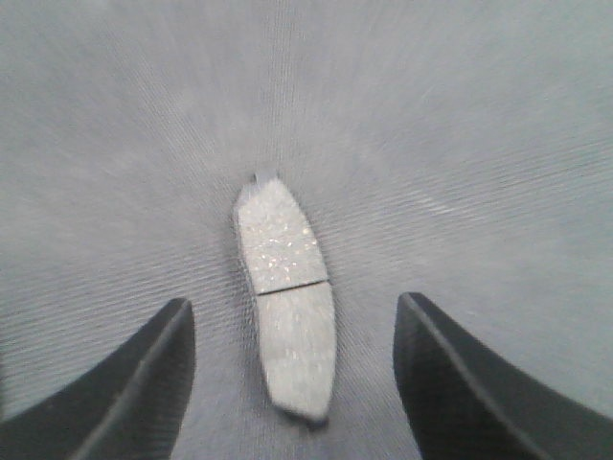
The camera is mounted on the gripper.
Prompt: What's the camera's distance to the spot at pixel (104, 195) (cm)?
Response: About 22 cm from the camera.

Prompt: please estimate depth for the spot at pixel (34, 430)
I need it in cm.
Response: 6 cm.

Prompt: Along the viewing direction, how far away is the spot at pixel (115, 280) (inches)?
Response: Approximately 8 in.

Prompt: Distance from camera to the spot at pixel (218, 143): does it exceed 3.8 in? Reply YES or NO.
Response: YES

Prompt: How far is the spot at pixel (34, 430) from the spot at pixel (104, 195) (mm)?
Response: About 168 mm.

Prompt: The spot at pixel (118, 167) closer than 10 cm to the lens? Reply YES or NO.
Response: NO

